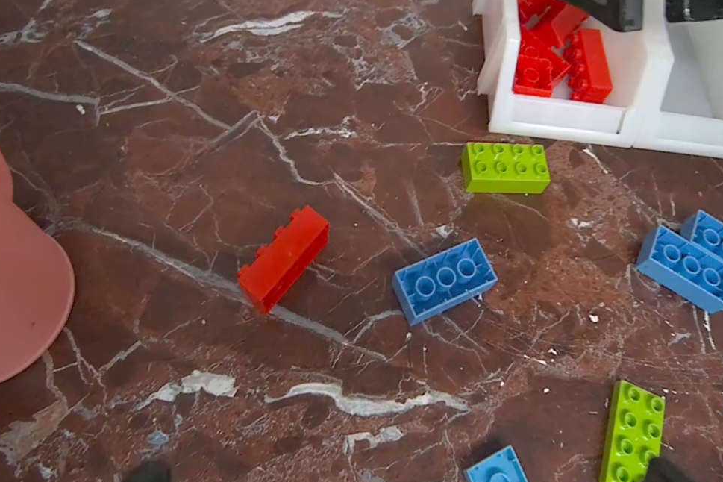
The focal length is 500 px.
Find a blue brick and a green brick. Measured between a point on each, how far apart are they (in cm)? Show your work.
Blue brick: at (442, 279), depth ≈ 34.6 cm
Green brick: at (506, 166), depth ≈ 38.5 cm
Difference in the image plane ≈ 9.2 cm
Depth difference = 38.5 − 34.6 = 3.9 cm
Total distance = √(difference in the image plane² + depth difference²) = √(9.2² + 3.9²) = 10.0 cm
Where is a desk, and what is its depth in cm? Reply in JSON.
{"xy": [195, 30], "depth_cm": 41.9}
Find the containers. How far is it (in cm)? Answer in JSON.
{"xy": [698, 136], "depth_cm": 40.9}
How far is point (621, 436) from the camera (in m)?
0.32
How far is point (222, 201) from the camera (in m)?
0.36
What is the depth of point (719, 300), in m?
0.37
